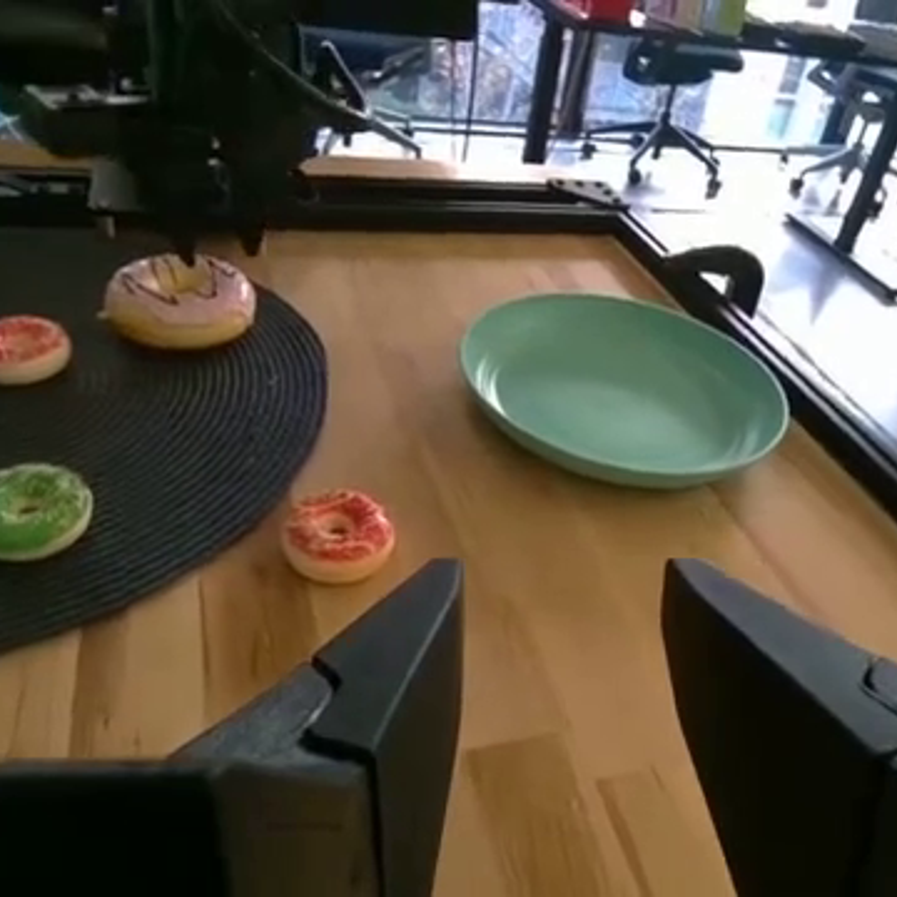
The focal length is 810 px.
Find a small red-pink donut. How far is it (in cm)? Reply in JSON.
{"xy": [340, 536], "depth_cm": 35.1}
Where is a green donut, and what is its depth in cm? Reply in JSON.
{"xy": [28, 502], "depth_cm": 33.4}
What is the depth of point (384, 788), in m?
0.06
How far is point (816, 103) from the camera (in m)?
3.69
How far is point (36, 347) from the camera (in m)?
0.43
